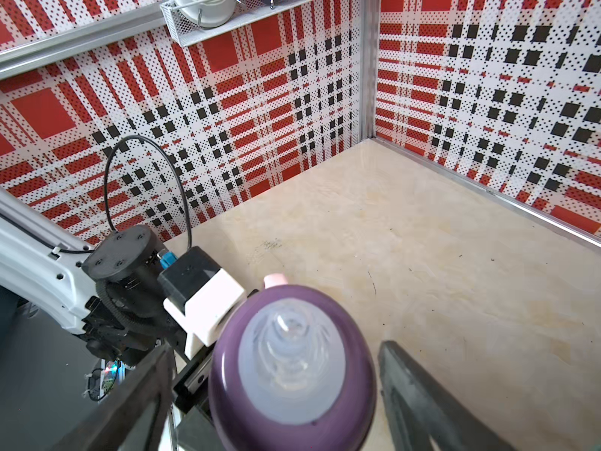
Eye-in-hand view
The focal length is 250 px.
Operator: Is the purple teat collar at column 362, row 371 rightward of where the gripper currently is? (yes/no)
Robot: yes
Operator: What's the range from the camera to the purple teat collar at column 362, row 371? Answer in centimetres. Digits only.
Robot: 9.2
